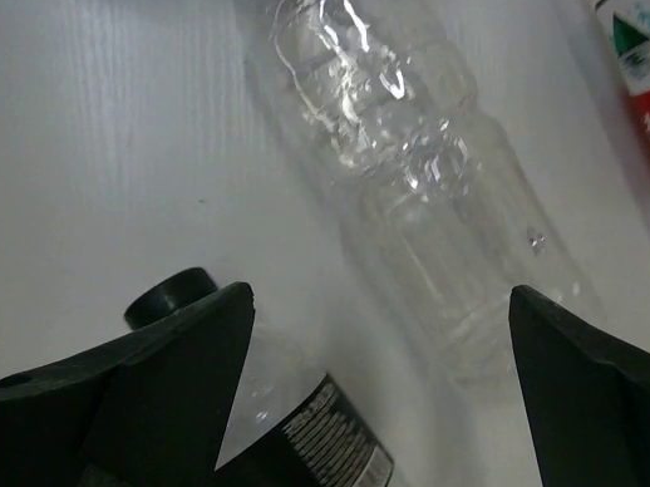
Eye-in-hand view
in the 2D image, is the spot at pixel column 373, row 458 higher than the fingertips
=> No.
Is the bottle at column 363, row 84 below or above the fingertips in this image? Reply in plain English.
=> In the image, the bottle at column 363, row 84 is above the fingertips.
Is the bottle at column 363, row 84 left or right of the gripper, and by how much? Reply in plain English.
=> 0.9 cm to the left to line up with the bottle at column 363, row 84.
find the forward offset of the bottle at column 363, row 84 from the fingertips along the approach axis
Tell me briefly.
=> Something like 10.0 cm.
